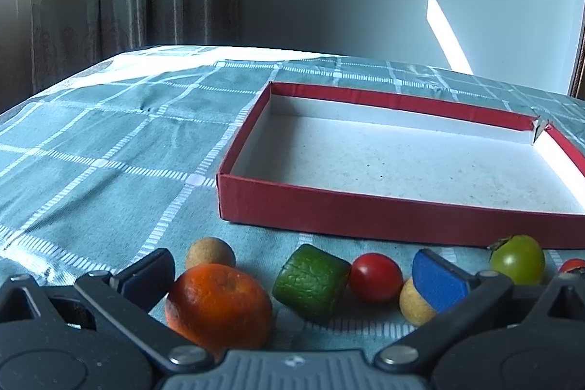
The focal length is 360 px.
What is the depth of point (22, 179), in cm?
23.4
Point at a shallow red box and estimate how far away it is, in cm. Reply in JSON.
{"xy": [319, 157], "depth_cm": 29.4}
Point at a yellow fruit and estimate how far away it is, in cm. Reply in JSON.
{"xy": [415, 308], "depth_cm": 15.1}
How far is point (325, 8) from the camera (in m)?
1.17
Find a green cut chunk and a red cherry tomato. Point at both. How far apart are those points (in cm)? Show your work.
Green cut chunk: pixel (310, 282), depth ≈ 15.2 cm
Red cherry tomato: pixel (375, 280), depth ≈ 16.4 cm
Gap in the image plane ≈ 3.2 cm
Depth gap = 16.4 - 15.2 = 1.2 cm
Distance = sqrt(gap in the image plane^2 + depth gap^2) = sqrt(3.2^2 + 1.2^2) = 3.4 cm
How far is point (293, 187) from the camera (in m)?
0.20
